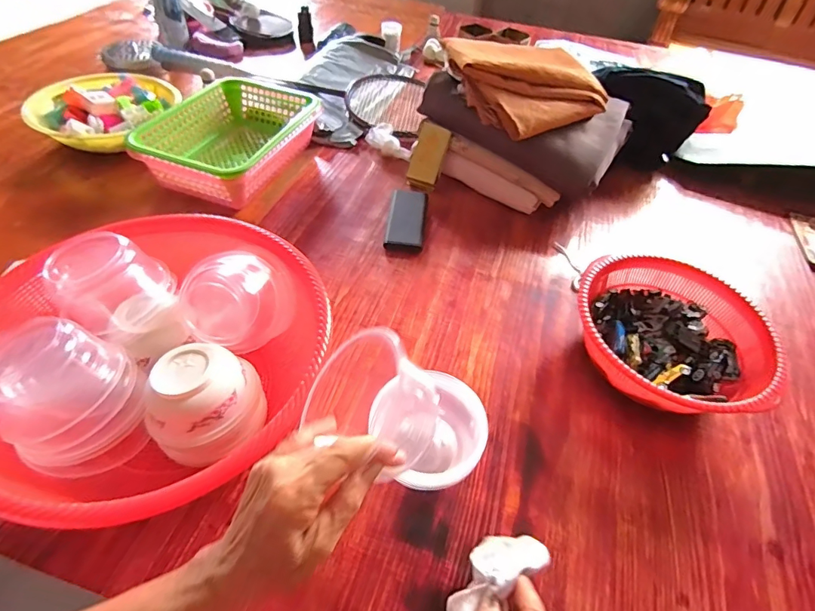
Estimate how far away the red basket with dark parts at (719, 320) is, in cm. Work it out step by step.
Edge pixels: (582, 337), (777, 337)
True size ≈ 25.3 cm
Size in the image = 777 − 582 = 195 px
Focal length ≈ 440 px
Depth = focal length × true size / size in the image = 440 × 25.3 / 195 = 57.1 cm
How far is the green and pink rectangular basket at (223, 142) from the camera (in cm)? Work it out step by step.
Edge pixels: (126, 147), (320, 104)
True size ≈ 35.8 cm
Size in the image = √((320 − 126)² + (147 − 104)²) = 199 px
Depth = focal length × true size / size in the image = 440 × 35.8 / 199 = 79.2 cm
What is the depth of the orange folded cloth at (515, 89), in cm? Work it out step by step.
Edge pixels: (442, 40), (605, 109)
True size ≈ 30.8 cm
Size in the image = √((605 − 442)² + (109 − 40)²) = 177 px
Depth = focal length × true size / size in the image = 440 × 30.8 / 177 = 76.6 cm
